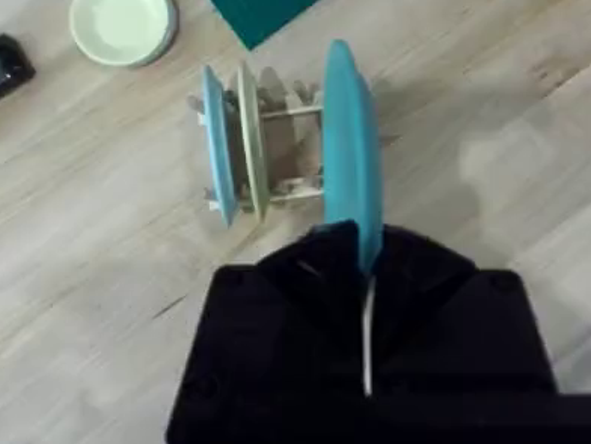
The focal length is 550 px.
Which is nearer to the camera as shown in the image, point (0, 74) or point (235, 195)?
point (235, 195)

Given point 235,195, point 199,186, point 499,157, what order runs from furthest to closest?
point 199,186
point 499,157
point 235,195

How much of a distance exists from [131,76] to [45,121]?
0.265ft

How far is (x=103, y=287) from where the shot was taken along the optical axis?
0.479 meters

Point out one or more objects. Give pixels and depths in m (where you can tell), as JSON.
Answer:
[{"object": "dish rack", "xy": [267, 145]}, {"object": "blue plate", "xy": [349, 138]}, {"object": "small white dish", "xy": [124, 17], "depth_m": 0.462}]

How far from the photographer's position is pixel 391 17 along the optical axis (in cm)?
44.8

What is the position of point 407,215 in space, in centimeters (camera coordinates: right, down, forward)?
(9.3, -0.6, 44.7)

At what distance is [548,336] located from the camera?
433 millimetres

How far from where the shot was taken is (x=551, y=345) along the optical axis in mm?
433

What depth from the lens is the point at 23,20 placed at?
1.594 feet

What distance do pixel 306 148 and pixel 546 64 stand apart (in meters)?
0.211

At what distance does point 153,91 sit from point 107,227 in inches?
4.68

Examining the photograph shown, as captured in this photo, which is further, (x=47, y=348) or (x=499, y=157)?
(x=47, y=348)

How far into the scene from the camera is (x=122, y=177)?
0.476 meters

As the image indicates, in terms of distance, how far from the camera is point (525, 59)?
43.4 cm

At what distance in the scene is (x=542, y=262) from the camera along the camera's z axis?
43.3 cm

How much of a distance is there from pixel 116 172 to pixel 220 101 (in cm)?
16.4

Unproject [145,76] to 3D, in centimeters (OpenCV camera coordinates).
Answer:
(-12.4, -12.2, 47.4)
